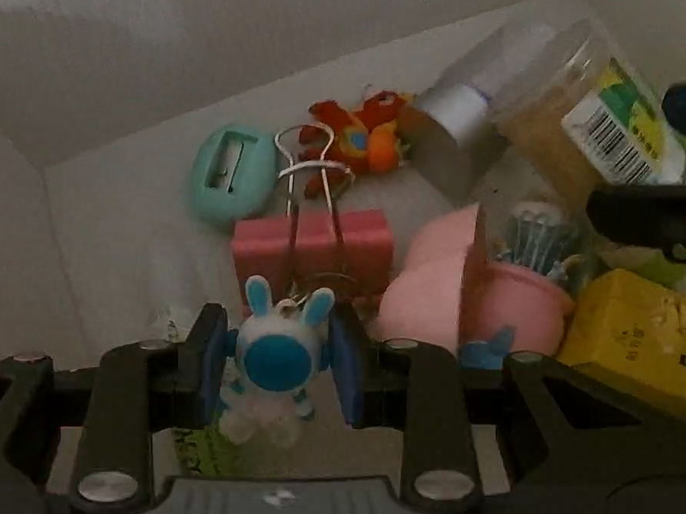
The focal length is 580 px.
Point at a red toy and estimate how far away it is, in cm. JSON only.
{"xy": [364, 130], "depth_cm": 20.7}
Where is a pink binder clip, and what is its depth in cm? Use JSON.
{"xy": [314, 244], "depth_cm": 17.2}
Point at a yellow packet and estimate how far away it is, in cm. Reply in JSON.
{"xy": [658, 344], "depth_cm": 13.6}
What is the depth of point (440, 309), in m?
0.139
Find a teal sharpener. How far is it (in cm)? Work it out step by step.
Location: (227, 173)
Edges: (218, 227), (248, 126)
Span in pixels = √((248 - 218)² + (227 - 126)²) = 105 px
Real span ≈ 3.7 cm
Distance from the camera = focal length · real span / span in pixels = 580 · 3.7 / 105 = 20.4 cm
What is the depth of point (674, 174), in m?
0.137
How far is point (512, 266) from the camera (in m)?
0.167
